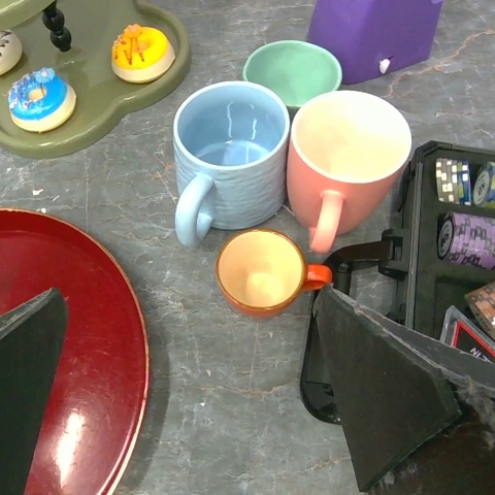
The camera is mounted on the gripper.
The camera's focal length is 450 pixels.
### Would a leftward swipe starting at the blue-iced sprinkle donut, as seen by the camera, head toward the orange cup?
a. no
b. yes
a

### In the camera's image, would moving the blue-iced sprinkle donut straight to the left head it toward the orange cup?
a. yes
b. no
b

### Would the part of the plate at <19, 246> survive a crop that discards the right half of the image?
a. yes
b. no
a

